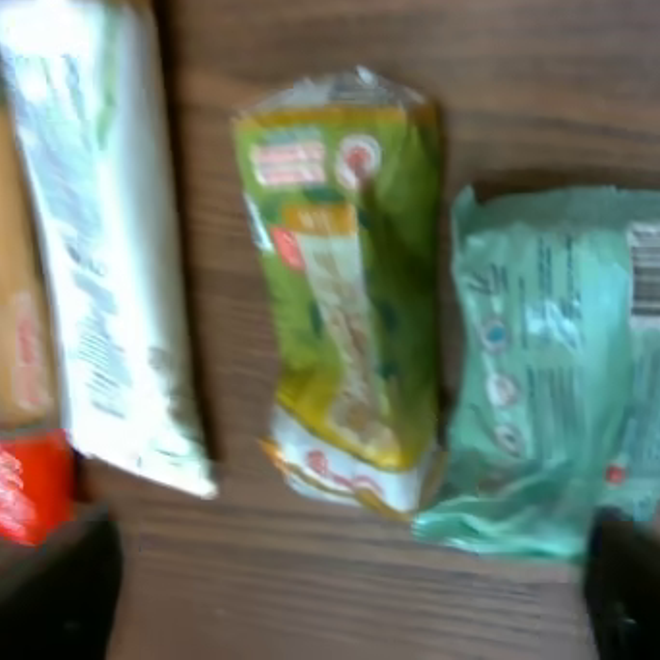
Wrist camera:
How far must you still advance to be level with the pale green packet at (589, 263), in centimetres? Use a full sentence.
The gripper's remaining advance to be level with the pale green packet at (589, 263) is 9.6 centimetres.

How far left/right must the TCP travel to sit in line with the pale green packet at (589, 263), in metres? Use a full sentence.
Seen from the wrist camera, the pale green packet at (589, 263) is offset from the fingertips by 0.068 metres to the right.

